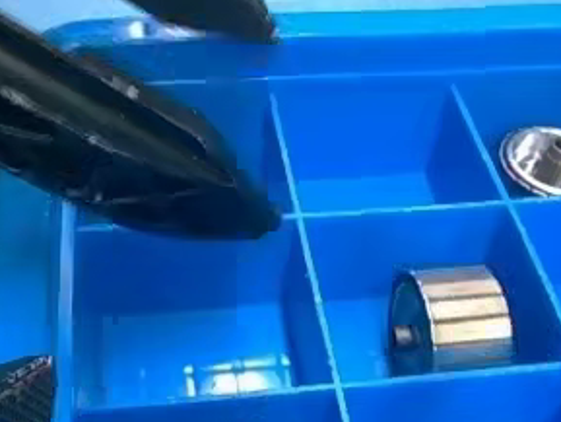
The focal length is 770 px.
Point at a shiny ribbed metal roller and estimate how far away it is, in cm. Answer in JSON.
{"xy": [451, 321], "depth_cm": 18.8}
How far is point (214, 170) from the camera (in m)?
0.15
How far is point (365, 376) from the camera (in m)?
0.21
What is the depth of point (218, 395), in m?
0.16
